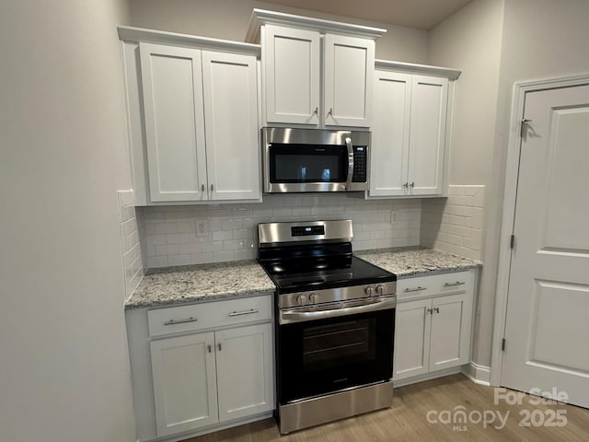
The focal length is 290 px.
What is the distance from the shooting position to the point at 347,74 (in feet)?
6.53

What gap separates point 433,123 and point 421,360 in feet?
6.08

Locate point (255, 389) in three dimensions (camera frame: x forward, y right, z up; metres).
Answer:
(1.80, -0.24, -1.04)

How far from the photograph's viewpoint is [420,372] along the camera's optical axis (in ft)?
7.19

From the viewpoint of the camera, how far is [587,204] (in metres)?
1.85

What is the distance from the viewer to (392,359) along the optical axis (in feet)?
6.52

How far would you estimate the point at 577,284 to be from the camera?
1.92m

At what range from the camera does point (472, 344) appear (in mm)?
2312

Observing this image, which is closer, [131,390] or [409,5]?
[131,390]

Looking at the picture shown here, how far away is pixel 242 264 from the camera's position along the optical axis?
2189mm

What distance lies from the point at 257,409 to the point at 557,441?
5.99 ft

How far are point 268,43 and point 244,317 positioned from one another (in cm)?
169

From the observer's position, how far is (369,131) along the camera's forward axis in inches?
84.0

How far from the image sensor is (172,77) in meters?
1.73

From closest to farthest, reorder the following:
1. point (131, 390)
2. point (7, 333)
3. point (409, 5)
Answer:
point (7, 333) < point (131, 390) < point (409, 5)

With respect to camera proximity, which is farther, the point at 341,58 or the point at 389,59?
the point at 389,59

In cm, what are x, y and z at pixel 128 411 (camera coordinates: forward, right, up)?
(150, -86, -98)

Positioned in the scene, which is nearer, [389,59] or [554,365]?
[554,365]

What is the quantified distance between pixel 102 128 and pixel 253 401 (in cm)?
173

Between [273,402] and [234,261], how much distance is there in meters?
1.01

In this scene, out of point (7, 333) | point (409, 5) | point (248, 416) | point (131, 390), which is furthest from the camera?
point (409, 5)

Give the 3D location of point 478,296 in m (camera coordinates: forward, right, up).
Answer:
(2.27, 1.44, -0.59)

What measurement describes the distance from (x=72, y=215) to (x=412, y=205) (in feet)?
8.58
